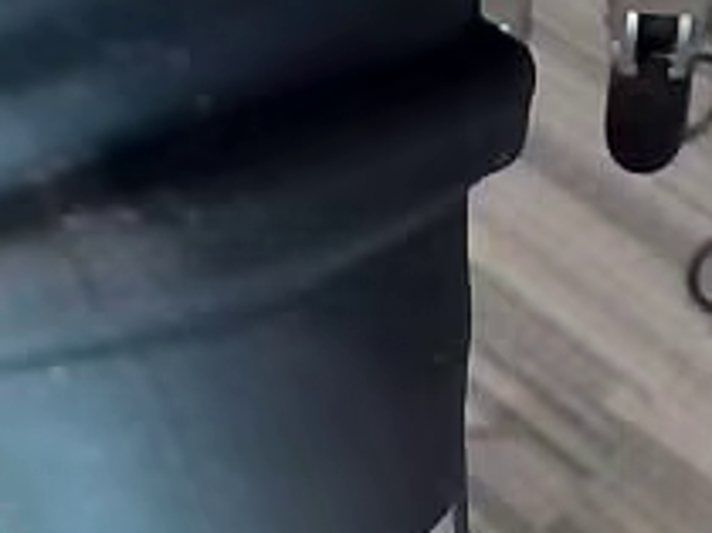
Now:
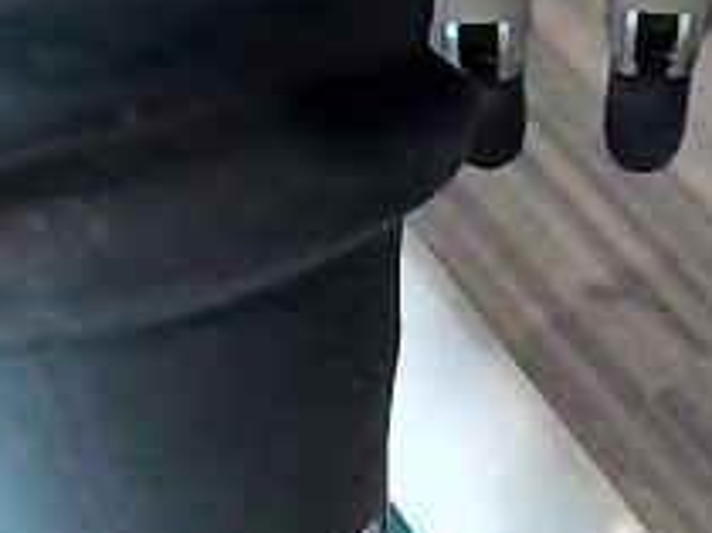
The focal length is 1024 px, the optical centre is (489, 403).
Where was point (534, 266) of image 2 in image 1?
hidden
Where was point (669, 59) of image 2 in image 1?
on the gripper
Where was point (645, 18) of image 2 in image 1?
on the gripper
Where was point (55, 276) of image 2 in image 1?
on the gripper
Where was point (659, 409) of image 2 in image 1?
out of view
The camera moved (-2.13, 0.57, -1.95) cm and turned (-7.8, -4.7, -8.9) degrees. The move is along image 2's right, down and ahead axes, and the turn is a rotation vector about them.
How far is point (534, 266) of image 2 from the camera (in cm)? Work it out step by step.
Same point in image 1: hidden, so can't triangulate
Estimated depth ~ 70.2 cm
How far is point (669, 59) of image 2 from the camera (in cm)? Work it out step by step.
Same point in image 1: it moves with the camera, so can't triangulate
Estimated depth ~ 17.7 cm
